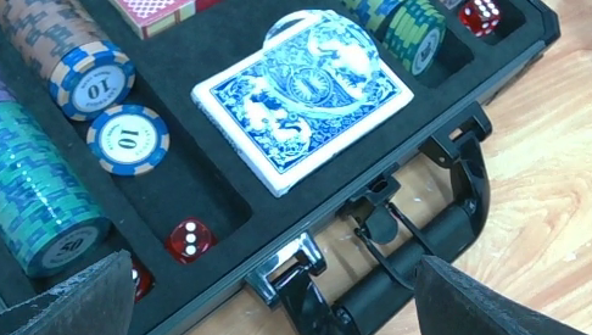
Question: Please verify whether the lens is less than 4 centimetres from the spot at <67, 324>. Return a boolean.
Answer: false

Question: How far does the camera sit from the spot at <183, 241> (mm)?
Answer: approx. 227 millimetres

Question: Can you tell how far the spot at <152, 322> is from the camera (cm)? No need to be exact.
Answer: approx. 21 centimetres

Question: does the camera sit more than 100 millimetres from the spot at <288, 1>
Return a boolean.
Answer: true

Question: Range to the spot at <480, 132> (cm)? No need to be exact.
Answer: approx. 28 centimetres

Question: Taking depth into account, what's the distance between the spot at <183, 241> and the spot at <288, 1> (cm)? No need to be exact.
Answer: approx. 14 centimetres

